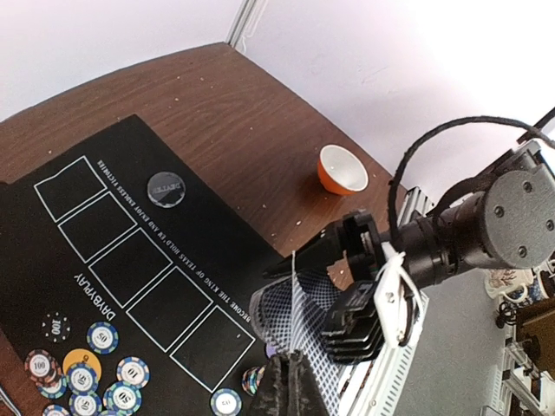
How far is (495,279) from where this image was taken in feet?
2.271

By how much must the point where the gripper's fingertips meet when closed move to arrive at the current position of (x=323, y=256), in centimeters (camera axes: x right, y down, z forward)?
(2.7, -2.3, 11.7)

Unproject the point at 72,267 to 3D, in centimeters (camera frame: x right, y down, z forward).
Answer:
(-27.3, 6.5, 30.2)

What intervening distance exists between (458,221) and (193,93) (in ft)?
1.908

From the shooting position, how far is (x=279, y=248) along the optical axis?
1.553ft

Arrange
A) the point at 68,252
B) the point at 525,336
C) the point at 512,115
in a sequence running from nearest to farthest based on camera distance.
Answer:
the point at 68,252 < the point at 512,115 < the point at 525,336

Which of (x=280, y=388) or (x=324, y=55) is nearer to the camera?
(x=280, y=388)

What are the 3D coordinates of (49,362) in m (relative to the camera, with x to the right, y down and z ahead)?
(-0.269, 0.167, 0.229)

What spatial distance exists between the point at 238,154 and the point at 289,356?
492 millimetres

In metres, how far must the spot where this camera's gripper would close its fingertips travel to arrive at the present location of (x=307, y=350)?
0.038

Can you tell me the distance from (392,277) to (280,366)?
3.97 inches

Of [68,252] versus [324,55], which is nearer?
[68,252]

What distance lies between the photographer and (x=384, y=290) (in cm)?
14.6

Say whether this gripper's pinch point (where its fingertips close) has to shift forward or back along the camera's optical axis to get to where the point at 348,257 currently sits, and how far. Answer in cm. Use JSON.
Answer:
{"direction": "forward", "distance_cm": 11.4}

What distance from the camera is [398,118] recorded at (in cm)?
71.3

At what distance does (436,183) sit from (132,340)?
31.94 inches

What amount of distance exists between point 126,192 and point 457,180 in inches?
31.22

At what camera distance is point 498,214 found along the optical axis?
0.132 meters

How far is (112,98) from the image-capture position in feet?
1.540

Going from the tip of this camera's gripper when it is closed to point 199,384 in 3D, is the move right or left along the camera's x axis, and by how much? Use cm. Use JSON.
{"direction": "left", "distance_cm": 10.6}

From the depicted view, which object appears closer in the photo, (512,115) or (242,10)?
(512,115)

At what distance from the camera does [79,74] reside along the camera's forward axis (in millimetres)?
436

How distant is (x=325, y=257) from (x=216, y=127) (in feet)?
1.425

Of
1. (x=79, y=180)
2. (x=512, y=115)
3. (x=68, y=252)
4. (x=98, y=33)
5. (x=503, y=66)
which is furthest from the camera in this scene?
(x=512, y=115)

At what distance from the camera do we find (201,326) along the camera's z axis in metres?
0.349

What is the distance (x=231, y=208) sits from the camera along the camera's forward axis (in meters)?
0.463

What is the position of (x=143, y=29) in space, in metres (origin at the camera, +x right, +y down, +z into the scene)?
(-0.310, -0.410, 0.495)
